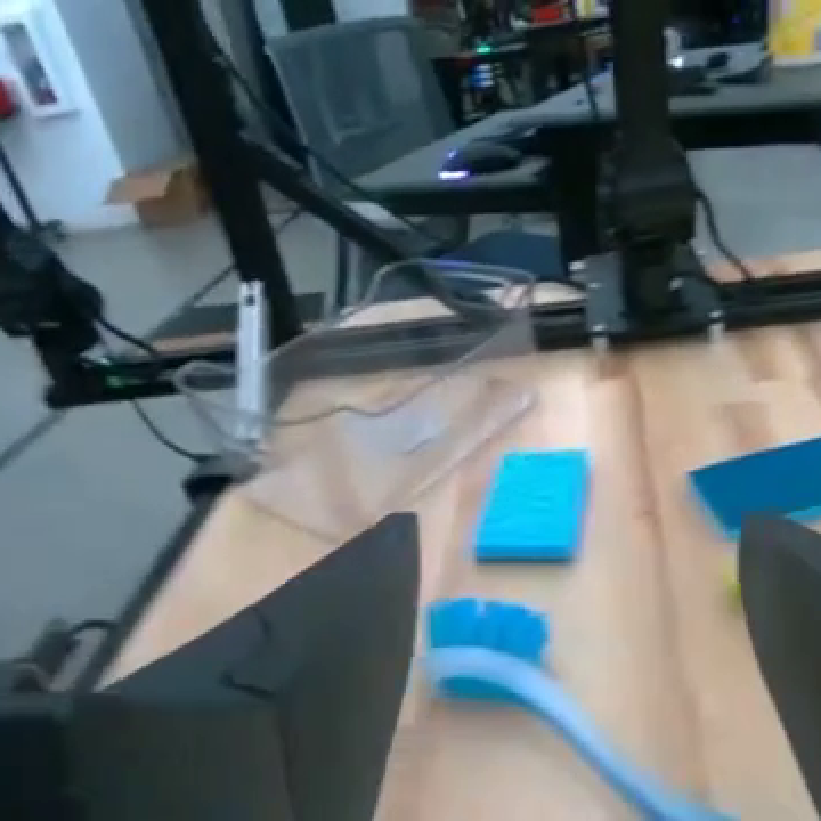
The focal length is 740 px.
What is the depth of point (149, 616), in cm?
47.3
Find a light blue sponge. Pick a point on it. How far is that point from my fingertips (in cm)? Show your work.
Where the fingertips would meet: pixel (587, 540), depth ≈ 10.9 cm
Light blue sponge: pixel (530, 527), depth ≈ 46.9 cm
Ahead = object depth - fingertip depth = 46.9 - 10.9 = 36.0 cm
Right of the fingertips ≈ -0.1 cm
Down from the fingertips ≈ 5.3 cm
Straight-line distance = sqrt(ahead^2 + right^2 + down^2) = sqrt(36.0^2 + (-0.1)^2 + 5.3^2) = 36.4 cm
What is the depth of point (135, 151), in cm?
500.2
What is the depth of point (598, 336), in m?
0.685
